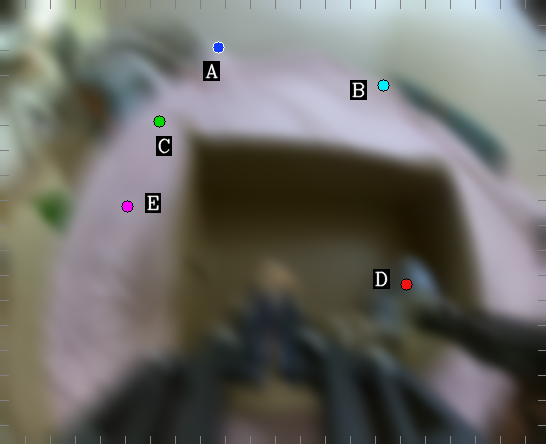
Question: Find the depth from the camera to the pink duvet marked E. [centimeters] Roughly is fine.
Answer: The distance from the camera to the pink duvet marked E comes out to 27 cm.

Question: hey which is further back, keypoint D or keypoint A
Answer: When keypoint D and keypoint A are compared by camera distance, the farther is keypoint A.

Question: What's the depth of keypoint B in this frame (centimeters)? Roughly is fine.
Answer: Relative to the camera, keypoint B sits at a depth of 110 cm.

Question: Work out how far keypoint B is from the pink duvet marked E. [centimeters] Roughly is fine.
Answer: The distance of keypoint B from the pink duvet marked E is about 149 cm.

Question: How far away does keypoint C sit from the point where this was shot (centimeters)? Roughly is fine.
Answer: The distance from the camera to keypoint C comes out to 39 cm.

